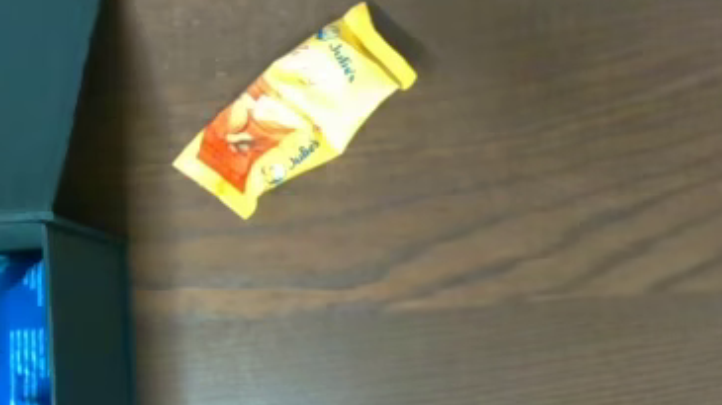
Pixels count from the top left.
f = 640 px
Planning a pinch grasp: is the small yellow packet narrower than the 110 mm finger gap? yep
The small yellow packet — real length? Estimated 115 mm.
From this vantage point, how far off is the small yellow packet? The camera is 321 mm from the small yellow packet.
